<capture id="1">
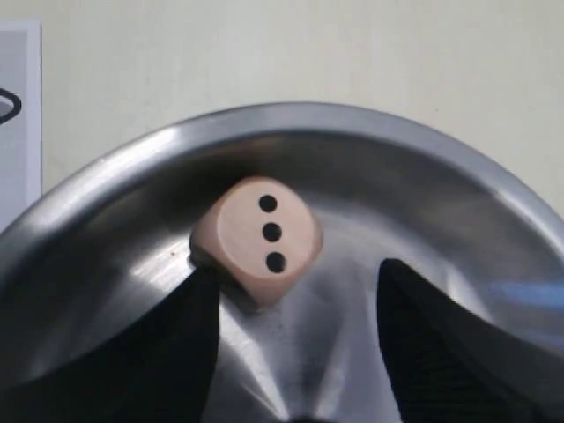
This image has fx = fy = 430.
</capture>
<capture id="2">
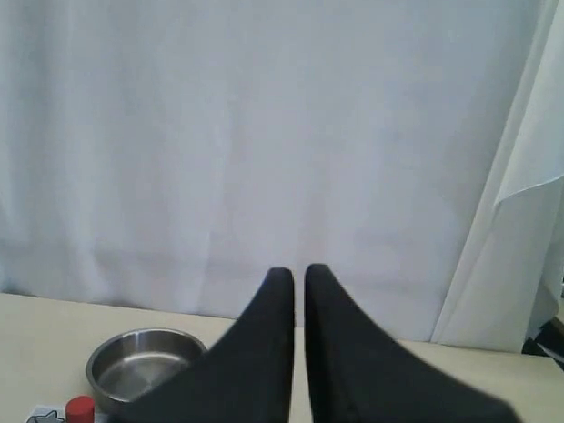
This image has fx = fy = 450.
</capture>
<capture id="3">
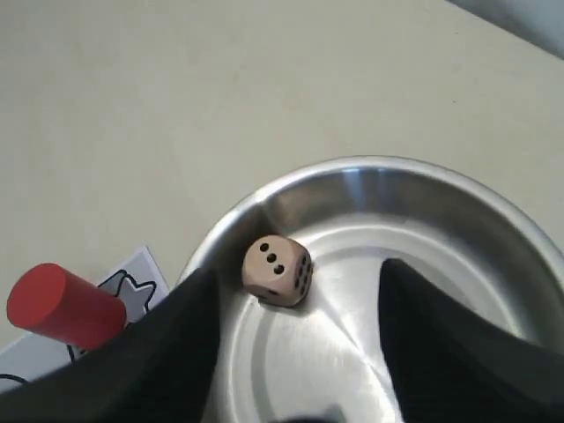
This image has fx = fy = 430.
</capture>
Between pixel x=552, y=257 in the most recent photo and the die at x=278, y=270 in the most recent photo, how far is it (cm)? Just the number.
12.2
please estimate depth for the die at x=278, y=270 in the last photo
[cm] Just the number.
22.6
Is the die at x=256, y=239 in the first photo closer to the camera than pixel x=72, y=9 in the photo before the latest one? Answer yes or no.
yes
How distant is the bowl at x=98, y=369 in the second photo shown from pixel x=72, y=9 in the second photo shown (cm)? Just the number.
58.3
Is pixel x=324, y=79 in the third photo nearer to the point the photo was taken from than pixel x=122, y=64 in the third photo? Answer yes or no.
yes
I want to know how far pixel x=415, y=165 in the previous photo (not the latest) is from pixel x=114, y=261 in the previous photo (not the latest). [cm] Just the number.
60.6
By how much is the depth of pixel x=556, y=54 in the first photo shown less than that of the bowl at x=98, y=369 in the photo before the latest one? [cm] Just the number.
48.5
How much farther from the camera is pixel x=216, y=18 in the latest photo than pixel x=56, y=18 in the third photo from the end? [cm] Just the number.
25.7
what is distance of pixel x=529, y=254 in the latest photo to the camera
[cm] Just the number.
18.4
